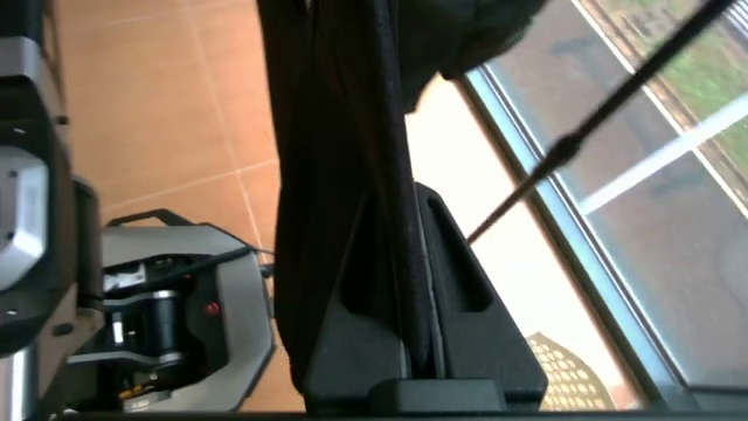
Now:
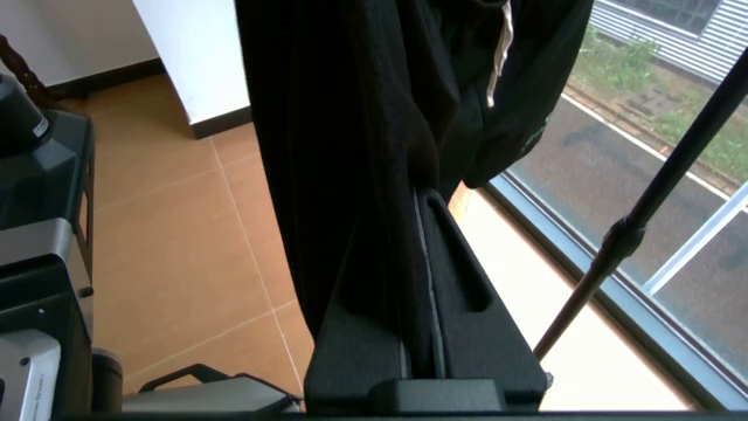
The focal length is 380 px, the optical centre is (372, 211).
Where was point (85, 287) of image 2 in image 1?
[61, 115]
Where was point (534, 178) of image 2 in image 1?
[512, 82]
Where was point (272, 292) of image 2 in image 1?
[238, 153]
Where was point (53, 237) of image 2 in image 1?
[21, 58]
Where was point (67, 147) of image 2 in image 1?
out of view
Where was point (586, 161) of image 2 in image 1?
[565, 75]
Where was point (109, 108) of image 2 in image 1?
out of view
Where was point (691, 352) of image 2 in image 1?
[596, 259]
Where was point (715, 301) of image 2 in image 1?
[630, 221]
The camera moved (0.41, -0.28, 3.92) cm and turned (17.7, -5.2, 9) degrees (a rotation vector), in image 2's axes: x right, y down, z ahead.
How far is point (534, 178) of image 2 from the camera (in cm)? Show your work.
Match in image 1: (512, 82)
Lens distortion: small
Without the rotation = (512, 82) rotated by (-17.7, 5.2, -9) degrees = (530, 179)
Shift in x = 530 − 534 = -4 px, too small to triangulate
Depth by eye ≈ 138.8 cm
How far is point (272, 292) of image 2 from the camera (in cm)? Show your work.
Match in image 1: (238, 153)
Lens distortion: small
Without the rotation = (238, 153) rotated by (-17.7, 5.2, -9) degrees = (277, 290)
Shift in x = 277 − 272 = 5 px, too small to triangulate
Depth by eye ≈ 125.0 cm
